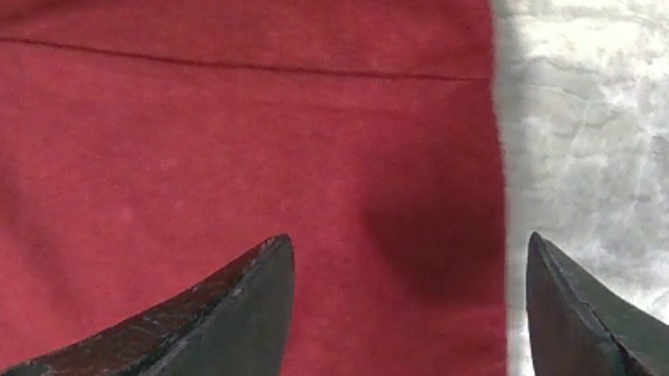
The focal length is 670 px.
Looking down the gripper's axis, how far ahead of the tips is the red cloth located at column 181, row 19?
Something like 5.0 centimeters.
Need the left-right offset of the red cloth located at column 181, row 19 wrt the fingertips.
Looks like 5.6 centimeters to the left.
